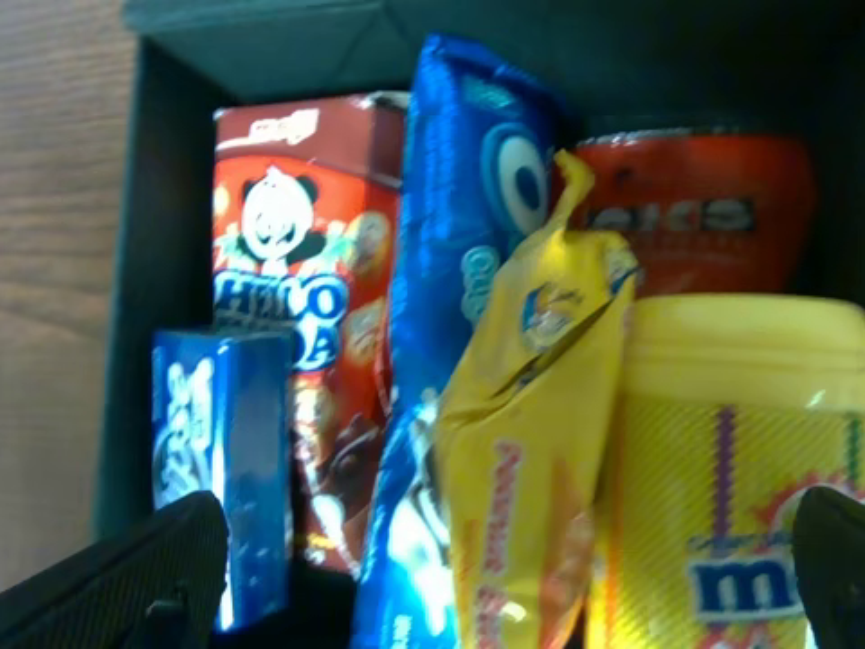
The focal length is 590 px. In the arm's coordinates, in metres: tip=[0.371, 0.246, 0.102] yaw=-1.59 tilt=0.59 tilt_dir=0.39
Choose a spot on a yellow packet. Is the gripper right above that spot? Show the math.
Yellow packet: pixel (527, 404)
Going straight down, the gripper lands at: (524, 514)
Error right in the image ≈ 0.001 m
Error up in the image ≈ 0.021 m
Image right, in the arm's axes = (cos(yaw), sin(yaw)) = (cos(-1.59), sin(-1.59)) = (-0.019, -1.000)
Image up, in the arm's axes = (-sin(yaw), cos(yaw)) = (1.000, -0.019)
Move = error right × image right + error up × image up = 0.001 × (-0.019, -1.000) + 0.021 × (1.000, -0.019) = (0.021, -0.001) m
New position = tip + move = (0.371, 0.246) + (0.021, -0.001) = (0.392, 0.245) m
Length of the move = √(0.021² + (-0.001)²) = 0.021 m
Lined up (within 0.02 m)? 0.021 ≥ 0.02, so no
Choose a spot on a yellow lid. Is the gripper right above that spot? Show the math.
Yellow lid: pixel (754, 350)
Going straight down, the gripper lands at: (524, 514)
Error right in the image ≈ 0.041 m
Error up in the image ≈ 0.031 m
Image right, in the arm's axes = (cos(yaw), sin(yaw)) = (cos(-1.59), sin(-1.59)) = (-0.019, -1.000)
Image up, in the arm's axes = (-sin(yaw), cos(yaw)) = (1.000, -0.019)
Move = error right × image right + error up × image up = 0.041 × (-0.019, -1.000) + 0.031 × (1.000, -0.019) = (0.030, -0.042) m
New position = tip + move = (0.371, 0.246) + (0.030, -0.042) = (0.401, 0.204) m
Length of the move = √(0.030² + (-0.042)²) = 0.052 m
Lined up (within 0.02 m)? 0.052 ≥ 0.02, so no
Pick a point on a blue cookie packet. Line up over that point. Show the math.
Blue cookie packet: pixel (222, 372)
Going straight down, the gripper lands at: (524, 514)
Error right in the image ≈ -0.082 m
Error up in the image ≈ 0.027 m
Image right, in the arm's axes = (cos(yaw), sin(yaw)) = (cos(-1.59), sin(-1.59)) = (-0.019, -1.000)
Image up, in the arm's axes = (-sin(yaw), cos(yaw)) = (1.000, -0.019)
Move = error right × image right + error up × image up = -0.082 × (-0.019, -1.000) + 0.027 × (1.000, -0.019) = (0.029, 0.081) m
New position = tip + move = (0.371, 0.246) + (0.029, 0.081) = (0.400, 0.327) m
Length of the move = √(0.029² + 0.081²) = 0.086 m
Lined up to begin with (within 0.02 m)? 0.086 ≥ 0.02, so no
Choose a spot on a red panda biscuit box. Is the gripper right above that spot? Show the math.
Red panda biscuit box: pixel (305, 191)
Going straight down, the gripper lands at: (524, 514)
Error right in the image ≈ -0.071 m
Error up in the image ≈ 0.079 m
Image right, in the arm's axes = (cos(yaw), sin(yaw)) = (cos(-1.59), sin(-1.59)) = (-0.019, -1.000)
Image up, in the arm's axes = (-sin(yaw), cos(yaw)) = (1.000, -0.019)
Move = error right × image right + error up × image up = -0.071 × (-0.019, -1.000) + 0.079 × (1.000, -0.019) = (0.080, 0.069) m
New position = tip + move = (0.371, 0.246) + (0.080, 0.069) = (0.451, 0.315) m
Length of the move = √(0.080² + 0.069²) = 0.106 m
Lined up (within 0.02 m)? 0.106 ≥ 0.02, so no
